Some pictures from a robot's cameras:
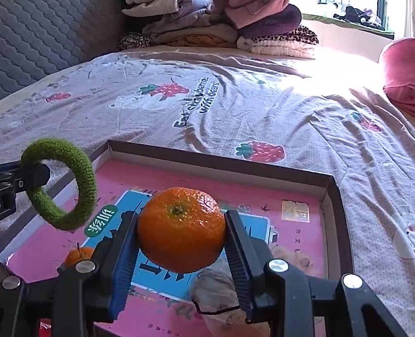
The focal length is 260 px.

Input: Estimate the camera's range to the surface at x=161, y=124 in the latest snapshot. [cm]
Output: 42.9 centimeters
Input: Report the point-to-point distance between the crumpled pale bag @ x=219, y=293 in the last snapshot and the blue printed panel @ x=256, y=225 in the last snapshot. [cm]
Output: 10.3 centimeters
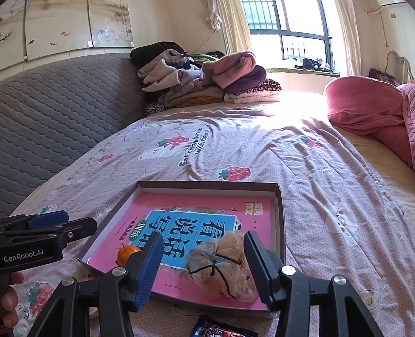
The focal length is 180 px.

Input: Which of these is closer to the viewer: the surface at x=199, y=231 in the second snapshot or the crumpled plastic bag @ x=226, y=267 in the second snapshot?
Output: the crumpled plastic bag @ x=226, y=267 in the second snapshot
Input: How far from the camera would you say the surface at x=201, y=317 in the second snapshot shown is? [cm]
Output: 14.8 centimeters
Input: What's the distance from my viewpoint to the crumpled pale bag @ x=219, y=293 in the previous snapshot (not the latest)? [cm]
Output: 16.5 centimeters
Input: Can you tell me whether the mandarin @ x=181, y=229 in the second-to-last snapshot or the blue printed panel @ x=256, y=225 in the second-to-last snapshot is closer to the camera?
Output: the mandarin
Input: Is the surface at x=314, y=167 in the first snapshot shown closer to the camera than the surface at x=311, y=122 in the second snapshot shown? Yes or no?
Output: yes
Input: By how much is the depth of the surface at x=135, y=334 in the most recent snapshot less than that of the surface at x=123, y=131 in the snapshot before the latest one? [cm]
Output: 27.4 centimeters
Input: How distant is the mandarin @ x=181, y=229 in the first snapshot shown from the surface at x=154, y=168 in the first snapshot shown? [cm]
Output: 23.7 centimeters
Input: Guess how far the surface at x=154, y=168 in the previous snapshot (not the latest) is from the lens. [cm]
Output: 32.9 centimeters
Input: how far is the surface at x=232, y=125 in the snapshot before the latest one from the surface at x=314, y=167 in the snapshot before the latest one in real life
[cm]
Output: 15.9 centimeters
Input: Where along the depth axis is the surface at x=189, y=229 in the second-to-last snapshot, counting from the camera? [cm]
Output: 10.1 centimeters
